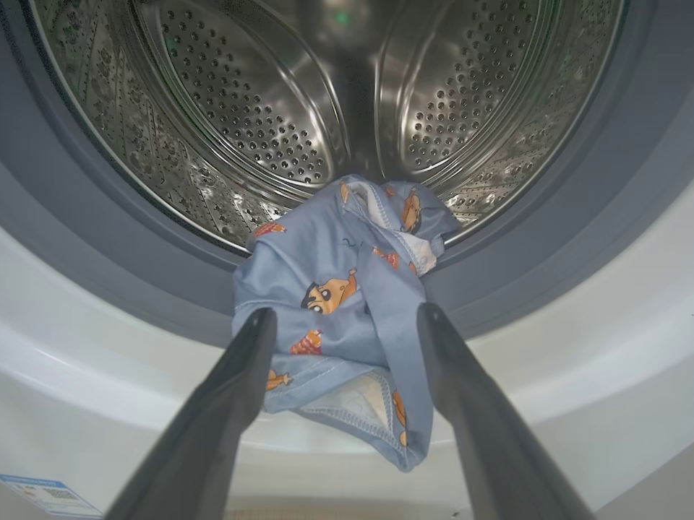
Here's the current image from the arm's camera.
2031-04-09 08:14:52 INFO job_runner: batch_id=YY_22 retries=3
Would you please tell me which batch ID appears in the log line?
The batch ID in the log line is YY_22.
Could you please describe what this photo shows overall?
A blue cloth with a cartoon print hangs over the rim of an open front-loading washing machine. Behind it is the shiny metal drum, and two dark gripper fingers reach in from the bottom of the view.
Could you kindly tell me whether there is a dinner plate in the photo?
No, there isn't.
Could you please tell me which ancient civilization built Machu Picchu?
The Inca
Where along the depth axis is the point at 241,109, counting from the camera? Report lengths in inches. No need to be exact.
19
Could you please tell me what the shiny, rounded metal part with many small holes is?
A washing machine drum
